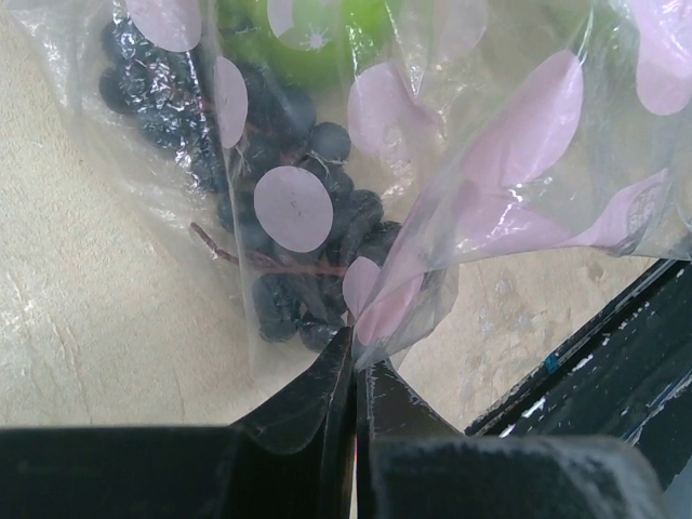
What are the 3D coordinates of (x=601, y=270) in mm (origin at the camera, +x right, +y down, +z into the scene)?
(166, 7, 288)

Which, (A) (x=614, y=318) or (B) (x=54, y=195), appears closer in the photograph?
(B) (x=54, y=195)

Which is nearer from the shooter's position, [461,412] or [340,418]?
[340,418]

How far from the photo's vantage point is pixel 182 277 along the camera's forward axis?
0.653 ft

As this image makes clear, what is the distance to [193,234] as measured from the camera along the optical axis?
0.660 ft

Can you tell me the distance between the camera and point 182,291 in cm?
19.9

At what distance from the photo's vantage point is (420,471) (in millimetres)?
31

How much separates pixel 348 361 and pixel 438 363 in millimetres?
141

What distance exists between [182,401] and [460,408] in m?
0.138

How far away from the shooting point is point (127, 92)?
0.613 ft

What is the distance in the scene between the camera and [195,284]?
0.201m

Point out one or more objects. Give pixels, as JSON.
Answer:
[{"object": "bag", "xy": [524, 151]}]

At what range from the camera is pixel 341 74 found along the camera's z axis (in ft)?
0.545

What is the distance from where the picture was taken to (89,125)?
189mm

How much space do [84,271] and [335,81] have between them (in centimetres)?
12.0

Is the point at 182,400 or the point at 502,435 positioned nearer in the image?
the point at 182,400

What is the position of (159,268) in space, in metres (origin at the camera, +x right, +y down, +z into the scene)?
(-0.076, 0.004, 0.196)

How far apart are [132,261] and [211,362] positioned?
0.052 meters
